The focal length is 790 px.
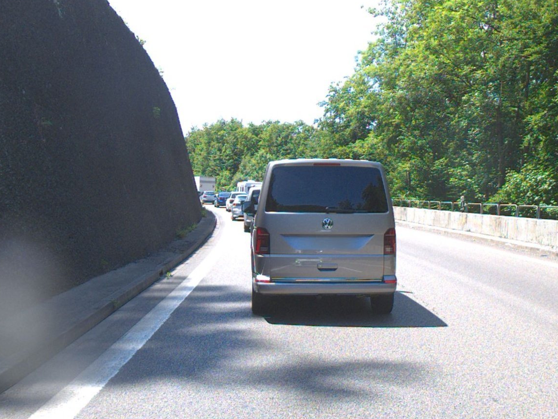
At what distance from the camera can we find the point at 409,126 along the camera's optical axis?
2288 inches

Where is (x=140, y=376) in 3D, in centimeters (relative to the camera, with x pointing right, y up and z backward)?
(-119, -138, -687)

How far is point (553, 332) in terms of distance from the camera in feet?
30.2

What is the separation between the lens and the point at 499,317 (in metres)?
10.1

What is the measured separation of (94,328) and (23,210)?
6.73 feet

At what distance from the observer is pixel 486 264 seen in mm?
17927

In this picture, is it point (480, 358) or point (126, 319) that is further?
point (126, 319)

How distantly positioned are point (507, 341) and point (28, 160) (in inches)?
269

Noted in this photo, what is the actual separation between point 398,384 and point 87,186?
29.1 ft

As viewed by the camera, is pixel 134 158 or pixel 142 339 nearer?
pixel 142 339

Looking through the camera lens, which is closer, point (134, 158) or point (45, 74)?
point (45, 74)

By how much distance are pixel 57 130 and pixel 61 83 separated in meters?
1.51

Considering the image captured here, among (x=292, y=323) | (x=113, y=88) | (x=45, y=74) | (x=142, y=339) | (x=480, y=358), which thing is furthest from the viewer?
(x=113, y=88)

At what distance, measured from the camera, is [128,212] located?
17.0 m

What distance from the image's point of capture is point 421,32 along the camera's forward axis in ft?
166

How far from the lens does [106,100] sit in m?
18.0

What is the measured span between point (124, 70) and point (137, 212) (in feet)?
18.6

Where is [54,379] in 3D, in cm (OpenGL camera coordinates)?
(-190, -137, -675)

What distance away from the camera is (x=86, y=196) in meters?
13.8

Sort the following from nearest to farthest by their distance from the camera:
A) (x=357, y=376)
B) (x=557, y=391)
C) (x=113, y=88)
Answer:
(x=557, y=391) < (x=357, y=376) < (x=113, y=88)

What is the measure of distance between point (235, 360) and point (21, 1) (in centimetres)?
809

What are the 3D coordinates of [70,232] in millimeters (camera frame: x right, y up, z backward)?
(-3178, -333, -12108)

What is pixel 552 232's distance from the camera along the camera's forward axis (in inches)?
894
